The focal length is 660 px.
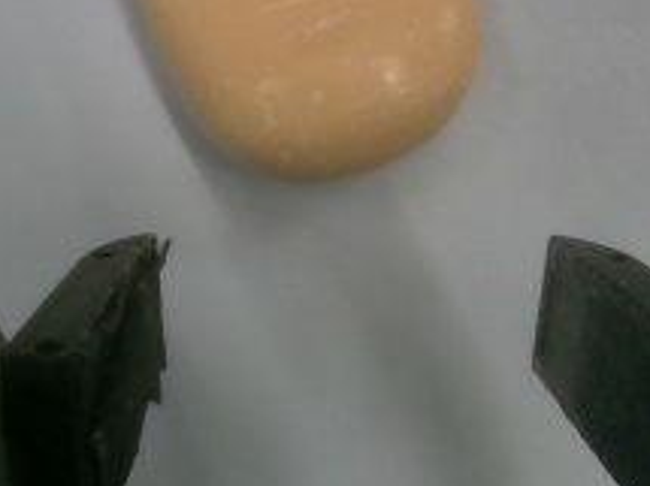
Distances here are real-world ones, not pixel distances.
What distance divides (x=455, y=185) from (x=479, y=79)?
0.023 meters

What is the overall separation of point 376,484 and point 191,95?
0.315 feet

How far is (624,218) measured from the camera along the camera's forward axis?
0.149m

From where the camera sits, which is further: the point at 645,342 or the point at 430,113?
the point at 430,113

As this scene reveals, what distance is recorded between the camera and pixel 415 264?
0.144 m

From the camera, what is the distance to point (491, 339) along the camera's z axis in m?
0.149

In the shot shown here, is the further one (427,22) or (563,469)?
(563,469)

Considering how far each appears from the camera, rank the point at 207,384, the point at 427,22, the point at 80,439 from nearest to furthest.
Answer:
the point at 80,439
the point at 427,22
the point at 207,384

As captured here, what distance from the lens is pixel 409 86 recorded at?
11.2 cm

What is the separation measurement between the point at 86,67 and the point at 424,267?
0.082 metres

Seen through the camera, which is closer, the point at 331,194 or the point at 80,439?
the point at 80,439

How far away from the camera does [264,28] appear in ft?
0.363

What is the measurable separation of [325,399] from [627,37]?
0.102m

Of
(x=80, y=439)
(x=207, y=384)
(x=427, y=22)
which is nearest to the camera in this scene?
(x=80, y=439)

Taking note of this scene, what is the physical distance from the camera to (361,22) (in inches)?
4.38

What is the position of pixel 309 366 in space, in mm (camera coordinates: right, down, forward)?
(-4, 27, 145)

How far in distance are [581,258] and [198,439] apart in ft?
0.301

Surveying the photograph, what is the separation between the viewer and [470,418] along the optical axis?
15.2cm

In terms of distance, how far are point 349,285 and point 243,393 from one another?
0.033 m

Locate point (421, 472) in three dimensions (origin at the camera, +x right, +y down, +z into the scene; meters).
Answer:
(0.022, 0.053, 0.152)

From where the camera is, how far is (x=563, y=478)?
157 mm

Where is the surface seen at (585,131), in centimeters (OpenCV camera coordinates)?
(5.6, -2.4, 14.4)

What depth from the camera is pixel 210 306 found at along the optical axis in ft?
0.460
